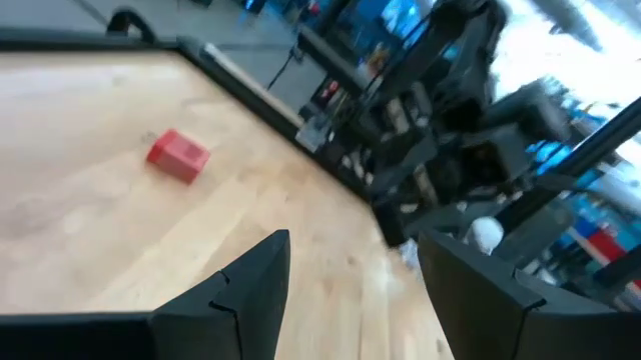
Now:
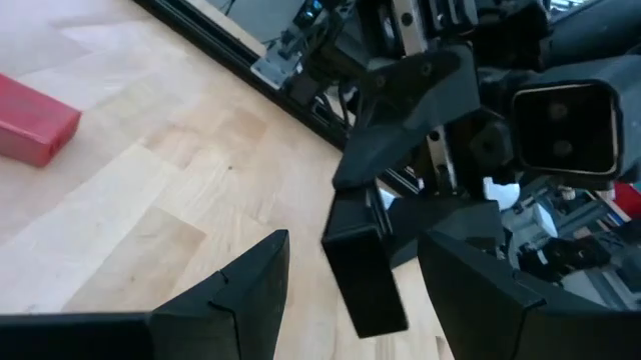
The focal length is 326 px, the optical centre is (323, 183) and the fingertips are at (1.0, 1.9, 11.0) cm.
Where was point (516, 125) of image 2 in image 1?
[462, 162]
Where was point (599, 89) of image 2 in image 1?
[490, 145]
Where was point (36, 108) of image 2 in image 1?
[194, 149]
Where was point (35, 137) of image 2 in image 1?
[193, 166]
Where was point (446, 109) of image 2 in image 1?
[421, 157]
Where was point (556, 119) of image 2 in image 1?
[481, 158]
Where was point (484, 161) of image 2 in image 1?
[445, 184]
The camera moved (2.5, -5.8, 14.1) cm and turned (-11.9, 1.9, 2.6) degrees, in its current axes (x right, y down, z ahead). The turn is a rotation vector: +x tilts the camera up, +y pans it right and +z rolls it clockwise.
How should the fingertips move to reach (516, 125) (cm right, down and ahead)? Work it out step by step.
In image 1: (462, 162)
Lens distortion: small
Corrected for the turn = (462, 162) rotated by (11.9, -1.9, -2.6) degrees = (452, 87)
Disparity in x = 452 - 516 = -64 px
Pixels from centre = 452 - 323 = 129 px
Depth = (focal length * move right - pixels from centre * move ahead) / disparity = (326 * 2.5 - 129 * 14.1) / (-64) = (815 - 1818.9) / (-64) = -1003.9 / (-64) = 15.7 cm
Right of the camera ≈ 9.5 cm
Down from the camera ≈ -2.8 cm
From the fingertips = (right, down, depth) - fingertips = (9.5, -2.8, 15.7) - (1.0, 1.9, 11.0) = (8.5, -4.7, 4.7) cm
Would closing now pinch that exact spot? no
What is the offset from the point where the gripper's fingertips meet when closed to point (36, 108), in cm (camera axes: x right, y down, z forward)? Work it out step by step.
In image 1: (194, 149)
Lens distortion: small
Corrected for the turn = (194, 149) rotated by (11.9, -1.9, -2.6) degrees = (172, 84)
Disparity in x = 172 - 36 = 136 px
Pixels from centre = 172 - 323 = -151 px
Depth = (focal length * move right - pixels from centre * move ahead) / disparity = (326 * 2.5 - (-151) * 14.1) / 136 = (815 - (-2129.1)) / 136 = 2944.1 / 136 = 21.6 cm
Right of the camera ≈ -19.3 cm
Down from the camera ≈ -5.0 cm
From the fingertips = (right, down, depth) - fingertips = (-19.3, -5.0, 21.6) - (1.0, 1.9, 11.0) = (-20.3, -6.9, 10.6) cm
Would closing now pinch that exact spot? no
